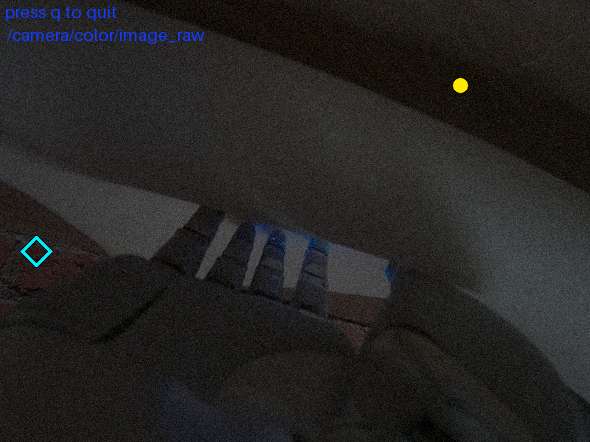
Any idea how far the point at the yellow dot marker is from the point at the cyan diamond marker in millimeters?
462 mm

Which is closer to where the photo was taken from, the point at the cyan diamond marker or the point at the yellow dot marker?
the point at the yellow dot marker

